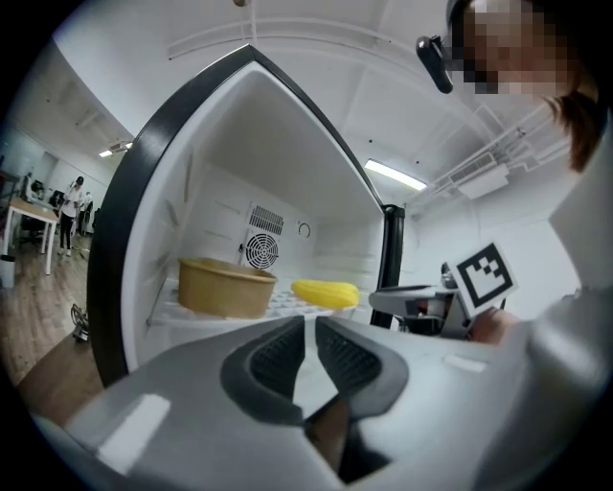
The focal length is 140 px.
* **the round fan grille at <257, 252> z distance from camera:** 0.31 m
* **distance camera to the surface at <429, 241>:** 3.05 m
* **range to the surface at <426, 302>:** 0.14 m
* **spatial distance the round fan grille at <257, 252> to the surface at <421, 168>:** 3.33 m
* **the surface at <432, 270> camera distance:** 2.84 m
* **closer to camera (the surface at <426, 223> vs the surface at <421, 168>):** the surface at <421, 168>
* **the surface at <421, 266> camera range:** 3.19 m
* **the surface at <371, 244> depth from viewpoint:** 0.34 m
